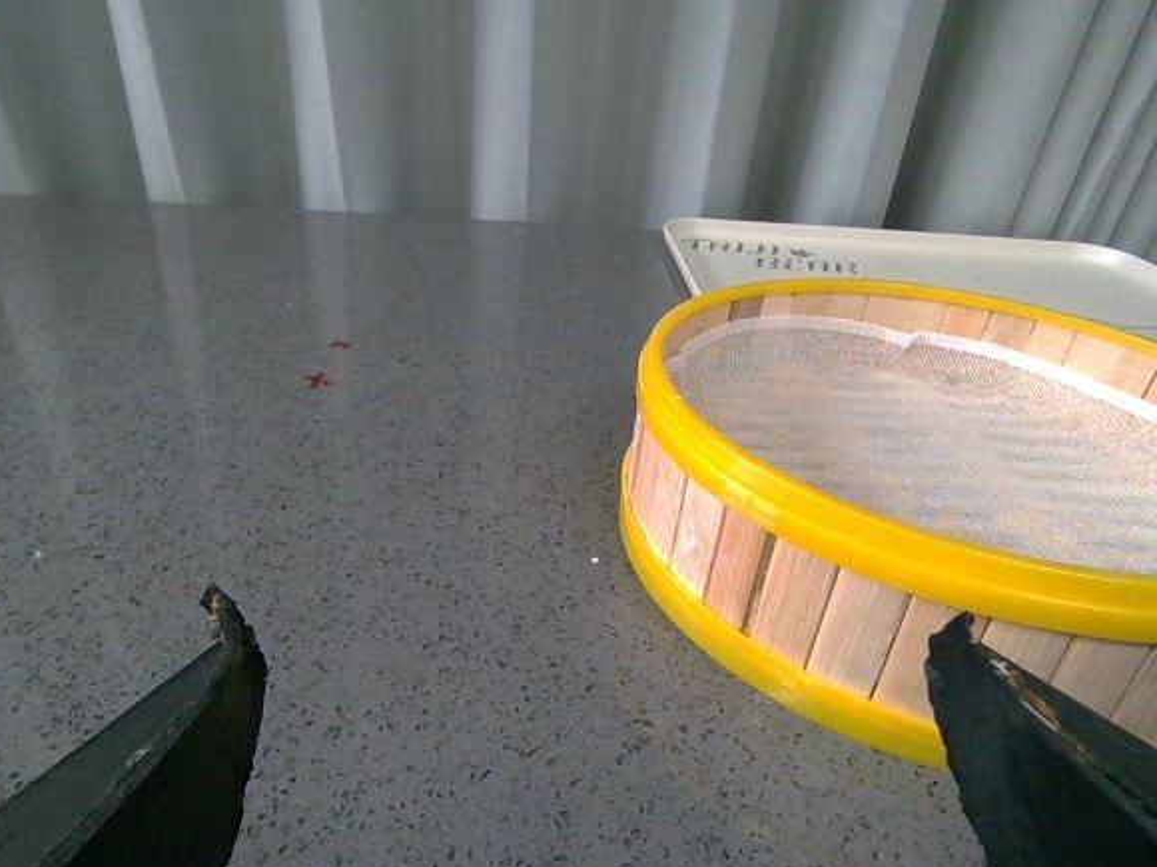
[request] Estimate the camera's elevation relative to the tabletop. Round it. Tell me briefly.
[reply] It's 18 centimeters up.
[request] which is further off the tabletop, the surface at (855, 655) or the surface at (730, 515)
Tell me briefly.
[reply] It's the surface at (730, 515).
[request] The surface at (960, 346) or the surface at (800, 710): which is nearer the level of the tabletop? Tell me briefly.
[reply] The surface at (800, 710) is lower.
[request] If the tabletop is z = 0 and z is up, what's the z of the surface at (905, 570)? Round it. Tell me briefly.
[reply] Its height is 6 centimeters.
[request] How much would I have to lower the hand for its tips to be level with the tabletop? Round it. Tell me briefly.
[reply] I'd estimate 10 centimeters.
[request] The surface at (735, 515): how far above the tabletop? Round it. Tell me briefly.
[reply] It's 5 centimeters up.
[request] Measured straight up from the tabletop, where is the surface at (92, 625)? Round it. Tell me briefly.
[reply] It's 0 centimeters up.
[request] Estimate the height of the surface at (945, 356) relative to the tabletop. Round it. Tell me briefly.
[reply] Its height is 4 centimeters.
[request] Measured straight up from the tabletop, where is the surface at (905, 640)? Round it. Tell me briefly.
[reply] It's 4 centimeters up.
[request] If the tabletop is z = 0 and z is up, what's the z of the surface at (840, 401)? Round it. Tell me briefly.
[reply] Its height is 3 centimeters.
